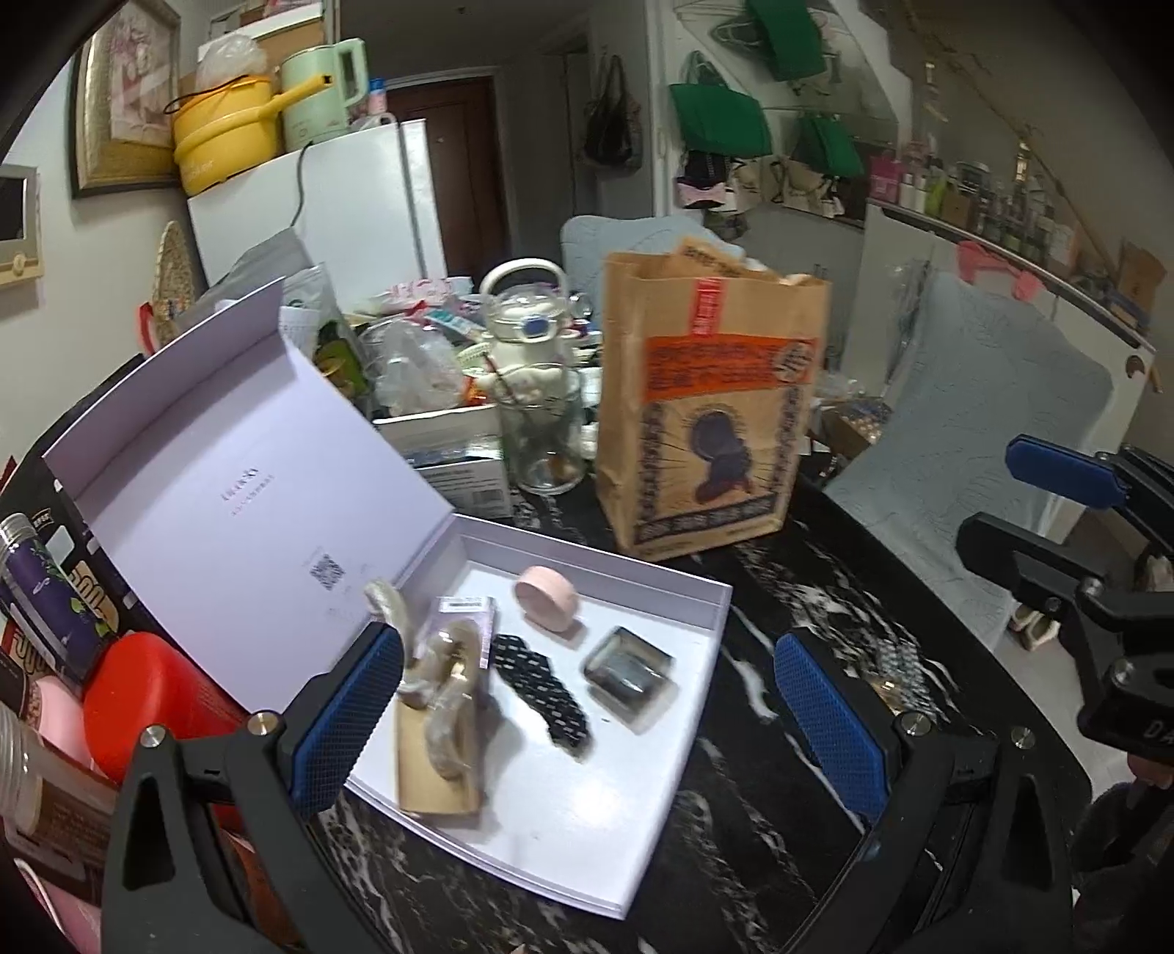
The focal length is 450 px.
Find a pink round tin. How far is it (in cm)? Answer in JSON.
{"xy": [549, 599], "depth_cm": 30.2}
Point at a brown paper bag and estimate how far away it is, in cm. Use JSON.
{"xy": [708, 410], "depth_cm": 29.5}
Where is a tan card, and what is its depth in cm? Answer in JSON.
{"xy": [427, 776], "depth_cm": 21.2}
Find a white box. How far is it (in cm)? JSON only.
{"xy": [715, 599], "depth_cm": 29.7}
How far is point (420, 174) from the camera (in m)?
0.69
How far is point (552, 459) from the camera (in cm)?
45.1
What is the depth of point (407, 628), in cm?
23.9
